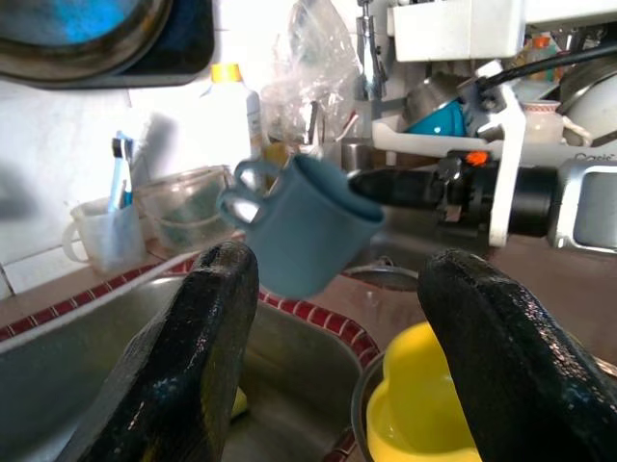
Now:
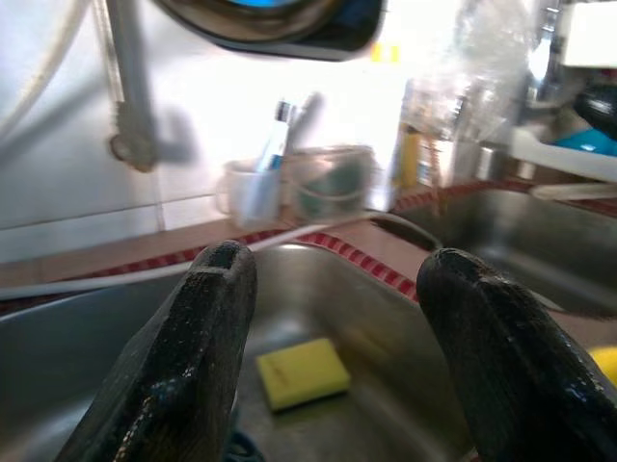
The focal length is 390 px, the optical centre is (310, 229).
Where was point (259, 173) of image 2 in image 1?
[111, 213]
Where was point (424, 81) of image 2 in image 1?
[271, 92]
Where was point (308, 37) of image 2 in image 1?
[132, 66]
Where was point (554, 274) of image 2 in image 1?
[429, 247]
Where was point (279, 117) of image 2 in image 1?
[116, 154]
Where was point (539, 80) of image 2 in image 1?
[369, 80]
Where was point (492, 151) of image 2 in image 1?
[355, 146]
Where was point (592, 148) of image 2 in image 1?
[439, 129]
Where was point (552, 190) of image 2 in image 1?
hidden
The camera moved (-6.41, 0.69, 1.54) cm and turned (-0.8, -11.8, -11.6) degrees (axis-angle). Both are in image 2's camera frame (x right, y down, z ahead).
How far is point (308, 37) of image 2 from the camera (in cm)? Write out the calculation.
In image 1: (132, 66)
Lens distortion: small
With the camera's turn undone = (132, 66) rotated by (0.8, 11.8, 11.6) degrees = (255, 47)
Disparity in x = 255 - 308 = -53 px
Pixels from centre = 255 - 310 = -55 px
Depth = (focal length × move right - pixels from centre × move ahead) / disparity = (390 × (-6.41) - (-55) × 1.54) / (-53) = (-2499.9 - (-84.7)) / (-53) = -2415.2 / (-53) = 45.6 cm
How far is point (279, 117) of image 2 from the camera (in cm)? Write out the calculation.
In image 1: (116, 154)
Lens distortion: small
With the camera's turn undone = (116, 154) rotated by (0.8, 11.8, 11.6) degrees = (225, 127)
Disparity in x = 225 - 279 = -54 px
Pixels from centre = 225 - 310 = -85 px
Depth = (focal length × move right - pixels from centre × move ahead) / disparity = (390 × (-6.41) - (-85) × 1.54) / (-54) = (-2499.9 - (-130.9)) / (-54) = -2369 / (-54) = 43.9 cm
